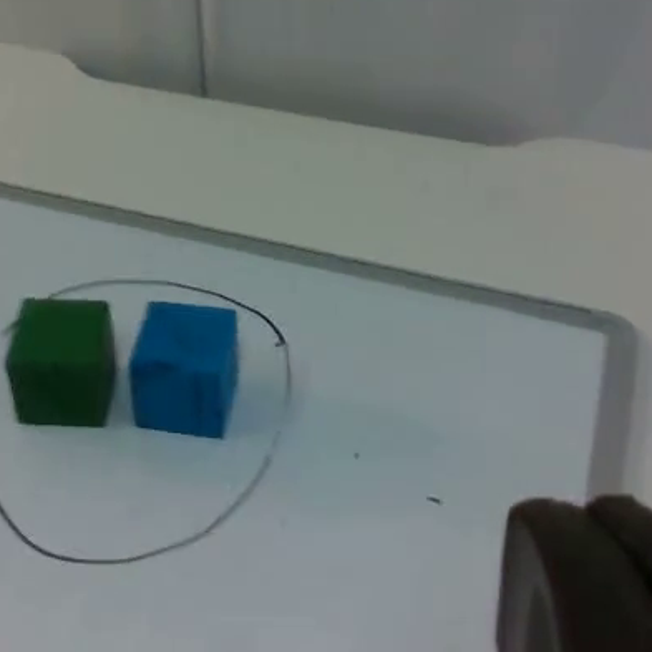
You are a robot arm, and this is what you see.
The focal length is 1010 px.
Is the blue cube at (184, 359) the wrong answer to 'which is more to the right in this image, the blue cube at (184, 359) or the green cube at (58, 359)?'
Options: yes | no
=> no
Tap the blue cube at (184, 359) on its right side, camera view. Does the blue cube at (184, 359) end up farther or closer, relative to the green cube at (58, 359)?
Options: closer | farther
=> closer
